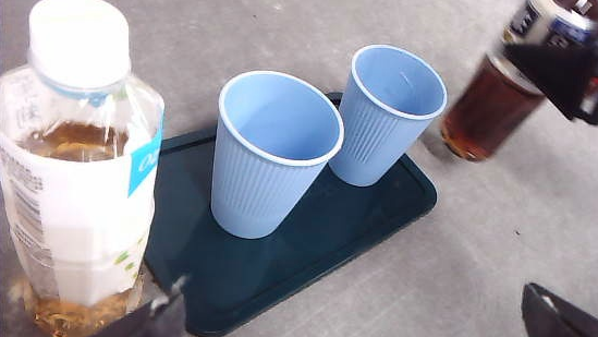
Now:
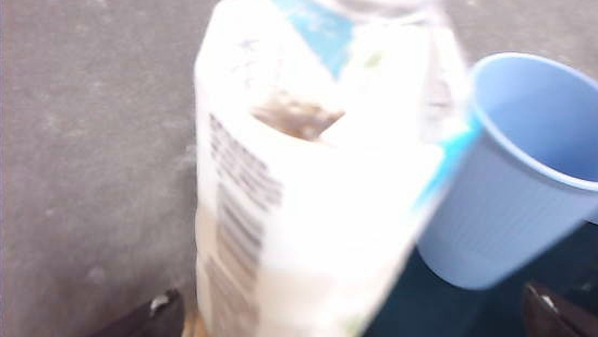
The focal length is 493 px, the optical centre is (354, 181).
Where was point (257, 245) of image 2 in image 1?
[38, 214]
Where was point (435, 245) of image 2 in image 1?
[220, 210]
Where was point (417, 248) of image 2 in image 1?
[209, 212]
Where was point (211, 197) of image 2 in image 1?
[8, 188]
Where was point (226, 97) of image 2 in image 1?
[3, 137]
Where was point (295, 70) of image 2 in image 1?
[42, 121]
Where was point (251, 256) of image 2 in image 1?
[37, 221]
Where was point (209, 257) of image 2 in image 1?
[15, 225]
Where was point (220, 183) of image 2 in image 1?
[10, 180]
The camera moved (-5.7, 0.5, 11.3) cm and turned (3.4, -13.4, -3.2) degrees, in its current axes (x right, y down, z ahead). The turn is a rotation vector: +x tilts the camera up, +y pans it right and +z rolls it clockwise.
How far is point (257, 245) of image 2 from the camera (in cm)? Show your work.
In image 1: (38, 214)
Lens distortion: small
Without the rotation = (38, 214) rotated by (-3.4, 13.4, 3.2) degrees = (179, 226)
Disparity in x = 179 − 257 = -78 px
Pixels from centre = 179 − 354 = -175 px
Depth = (focal length × move right − pixels from centre × move ahead) / disparity = (493 × (-5.7) − (-175) × 11.3) / (-78) = (-2810.1 − (-1977.5)) / (-78) = -832.6 / (-78) = 10.7 cm
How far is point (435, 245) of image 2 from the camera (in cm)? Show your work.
In image 1: (220, 210)
Lens distortion: small
Without the rotation = (220, 210) rotated by (-3.4, 13.4, 3.2) degrees = (336, 234)
Disparity in x = 336 − 435 = -99 px
Pixels from centre = 336 − 354 = -18 px
Depth = (focal length × move right − pixels from centre × move ahead) / disparity = (493 × (-5.7) − (-18) × 11.3) / (-99) = (-2810.1 − (-203.4)) / (-99) = -2606.7 / (-99) = 26.3 cm
